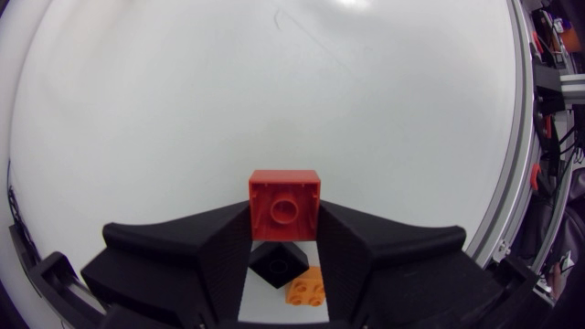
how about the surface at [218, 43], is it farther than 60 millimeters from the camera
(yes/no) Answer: Yes.
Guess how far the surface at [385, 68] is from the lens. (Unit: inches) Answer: Around 5.6 inches.
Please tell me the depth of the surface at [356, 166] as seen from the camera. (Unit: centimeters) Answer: Around 14.8 centimeters.
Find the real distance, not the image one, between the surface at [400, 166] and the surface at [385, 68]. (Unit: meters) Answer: Around 0.080 meters.
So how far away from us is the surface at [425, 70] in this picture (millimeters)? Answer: Around 143 millimeters.
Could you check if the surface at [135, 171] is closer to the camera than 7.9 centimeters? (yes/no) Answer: No.
